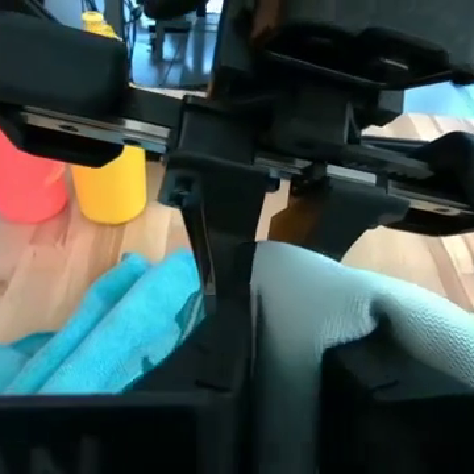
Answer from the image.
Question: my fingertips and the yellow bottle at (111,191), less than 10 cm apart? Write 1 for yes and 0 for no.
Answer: 0

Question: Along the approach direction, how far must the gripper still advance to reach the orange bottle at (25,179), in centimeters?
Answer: 29.5 cm from the fingertips.

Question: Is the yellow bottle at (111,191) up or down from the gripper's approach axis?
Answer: The gripper should go down.

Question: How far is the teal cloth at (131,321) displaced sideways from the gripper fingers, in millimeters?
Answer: About 89 mm to the left.

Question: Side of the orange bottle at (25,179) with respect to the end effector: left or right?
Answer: Looks like left.

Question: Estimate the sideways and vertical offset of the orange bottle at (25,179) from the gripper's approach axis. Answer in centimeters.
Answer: It's 20.8 cm to the left and 3.7 cm down.

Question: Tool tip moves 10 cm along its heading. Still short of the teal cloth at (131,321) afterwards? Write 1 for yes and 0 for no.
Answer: 1

